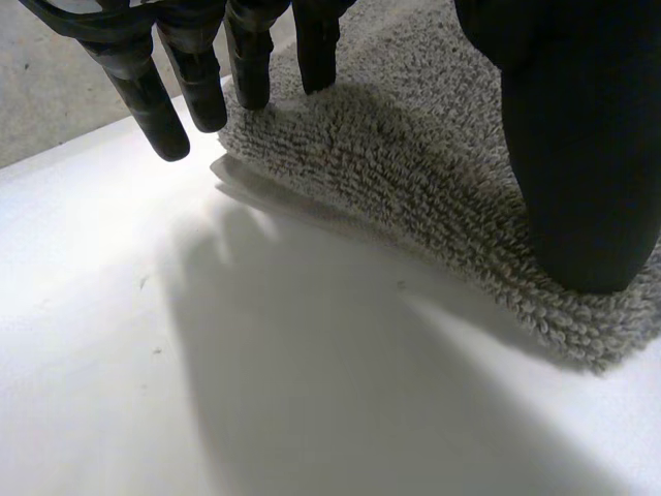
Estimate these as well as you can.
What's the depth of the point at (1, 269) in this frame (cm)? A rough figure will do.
36 centimetres
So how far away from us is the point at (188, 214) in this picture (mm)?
371 millimetres
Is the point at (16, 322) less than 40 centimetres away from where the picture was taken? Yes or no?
yes
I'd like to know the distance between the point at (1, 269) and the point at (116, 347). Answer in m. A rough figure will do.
0.18 metres
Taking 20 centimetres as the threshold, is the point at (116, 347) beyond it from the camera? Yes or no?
yes
